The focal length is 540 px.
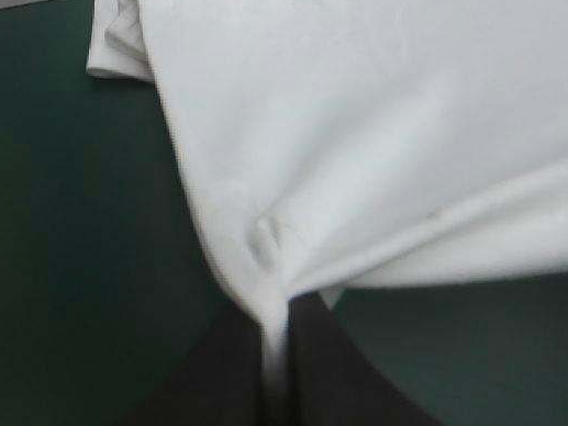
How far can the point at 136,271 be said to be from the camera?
0.355 meters

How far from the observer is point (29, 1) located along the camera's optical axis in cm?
42.1

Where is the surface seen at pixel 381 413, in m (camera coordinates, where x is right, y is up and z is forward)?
(0.012, -0.025, 0.071)

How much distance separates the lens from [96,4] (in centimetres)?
41.4

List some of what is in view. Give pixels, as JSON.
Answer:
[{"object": "T-shirt", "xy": [399, 131]}]

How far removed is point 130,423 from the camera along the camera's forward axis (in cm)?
6.9

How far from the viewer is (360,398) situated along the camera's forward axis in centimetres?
7.4

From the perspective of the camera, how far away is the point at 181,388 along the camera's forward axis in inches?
3.02

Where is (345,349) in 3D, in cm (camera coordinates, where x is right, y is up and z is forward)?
(1.0, -2.1, 8.8)

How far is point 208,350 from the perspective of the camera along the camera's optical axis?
8.8 centimetres

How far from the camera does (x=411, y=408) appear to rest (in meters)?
0.071
